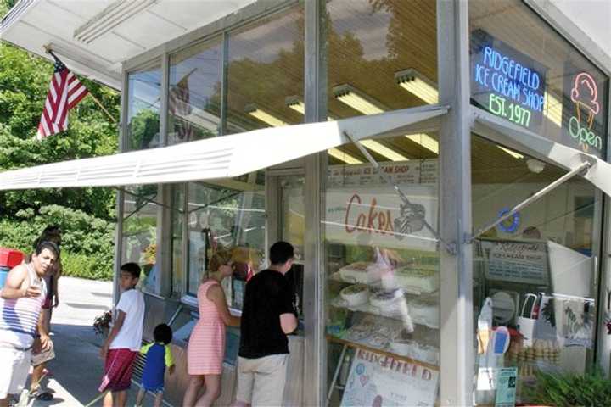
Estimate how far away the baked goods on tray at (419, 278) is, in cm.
387.3
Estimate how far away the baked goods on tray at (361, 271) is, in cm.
428.9
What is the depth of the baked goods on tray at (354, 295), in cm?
434.4
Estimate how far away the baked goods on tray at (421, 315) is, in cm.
378.9
